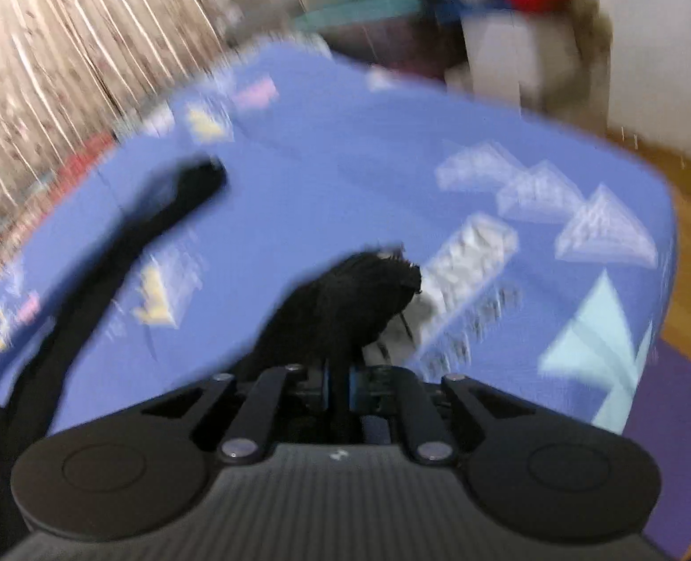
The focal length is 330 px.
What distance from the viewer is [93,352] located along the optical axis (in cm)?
31.4

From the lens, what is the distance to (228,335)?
0.819 feet

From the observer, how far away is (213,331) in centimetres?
25.9

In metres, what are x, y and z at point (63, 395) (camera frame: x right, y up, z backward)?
(-0.354, -0.148, -0.285)

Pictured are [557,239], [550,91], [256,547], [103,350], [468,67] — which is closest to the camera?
[256,547]

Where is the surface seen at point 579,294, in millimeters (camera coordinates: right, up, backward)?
(153, -9, -177)

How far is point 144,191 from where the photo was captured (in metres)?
0.50

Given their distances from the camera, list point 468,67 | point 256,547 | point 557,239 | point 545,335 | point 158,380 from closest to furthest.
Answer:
point 256,547, point 545,335, point 557,239, point 158,380, point 468,67

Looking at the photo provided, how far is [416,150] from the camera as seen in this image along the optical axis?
0.33 metres

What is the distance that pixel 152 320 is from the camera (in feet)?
0.99

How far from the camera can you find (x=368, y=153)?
352mm

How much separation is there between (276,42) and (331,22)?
0.17 metres

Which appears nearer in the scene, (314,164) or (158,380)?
(158,380)

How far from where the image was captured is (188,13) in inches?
33.82

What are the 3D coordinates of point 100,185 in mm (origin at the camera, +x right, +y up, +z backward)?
(-498, 193, -520)

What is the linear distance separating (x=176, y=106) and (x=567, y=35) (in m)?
0.76

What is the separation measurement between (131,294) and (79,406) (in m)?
0.16

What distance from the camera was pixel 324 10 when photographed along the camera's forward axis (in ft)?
1.71

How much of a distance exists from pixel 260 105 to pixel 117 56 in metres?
0.92

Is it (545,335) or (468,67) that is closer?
(545,335)

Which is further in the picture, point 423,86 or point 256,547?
point 423,86

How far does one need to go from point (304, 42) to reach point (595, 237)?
2.295 feet

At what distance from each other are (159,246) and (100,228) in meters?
0.20
